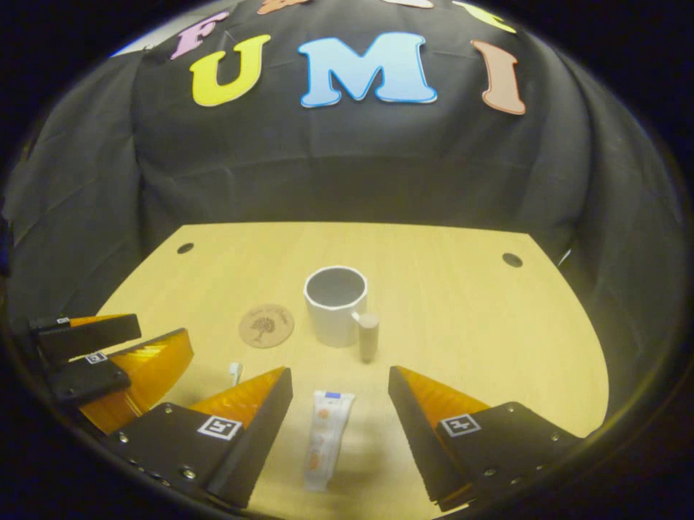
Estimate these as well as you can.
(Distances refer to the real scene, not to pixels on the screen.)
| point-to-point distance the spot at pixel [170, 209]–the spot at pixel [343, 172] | 766 millimeters |
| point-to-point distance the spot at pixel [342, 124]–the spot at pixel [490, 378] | 770 millimeters |
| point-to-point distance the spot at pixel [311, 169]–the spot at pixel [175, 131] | 628 millimeters |
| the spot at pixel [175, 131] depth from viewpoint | 627 millimeters |
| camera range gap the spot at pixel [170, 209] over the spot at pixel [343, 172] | 126 millimeters |
